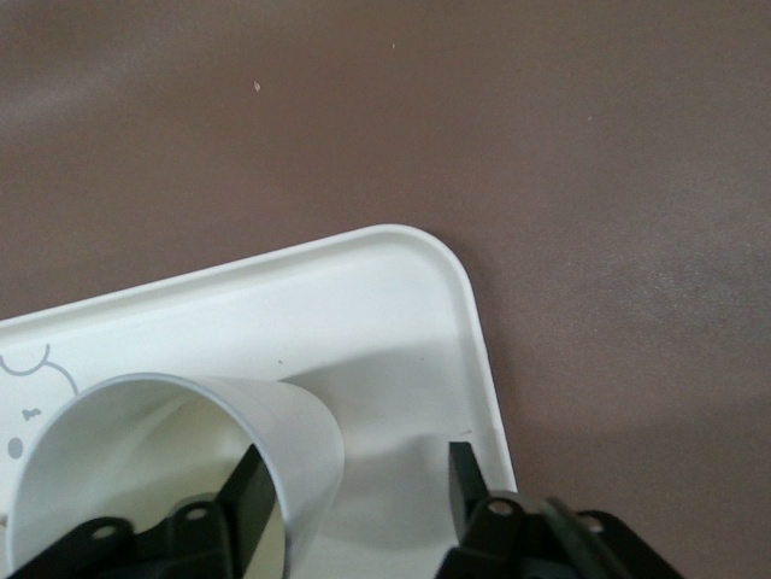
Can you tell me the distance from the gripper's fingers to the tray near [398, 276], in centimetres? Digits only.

7.1

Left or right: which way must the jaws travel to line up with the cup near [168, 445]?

left

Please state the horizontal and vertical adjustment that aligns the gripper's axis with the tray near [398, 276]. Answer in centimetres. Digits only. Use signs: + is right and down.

1.5, -6.2

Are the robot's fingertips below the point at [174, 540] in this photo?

no

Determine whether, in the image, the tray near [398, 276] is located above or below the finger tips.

above

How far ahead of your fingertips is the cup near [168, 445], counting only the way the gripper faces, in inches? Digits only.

0.3

